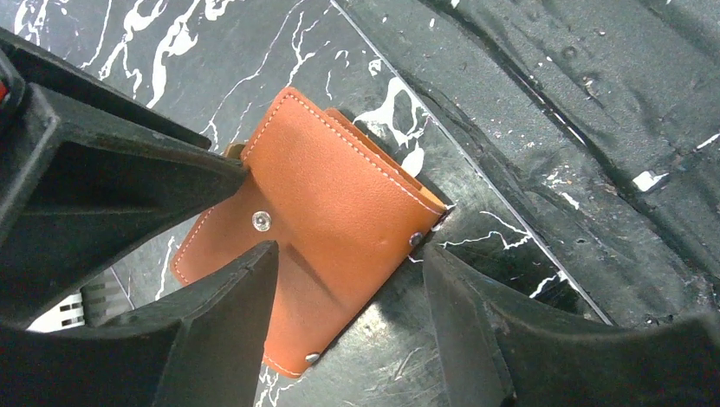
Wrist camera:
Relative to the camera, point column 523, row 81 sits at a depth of 146 millimetres.
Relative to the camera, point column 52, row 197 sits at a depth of 96 millimetres.
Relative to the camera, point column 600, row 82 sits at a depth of 131 millimetres.
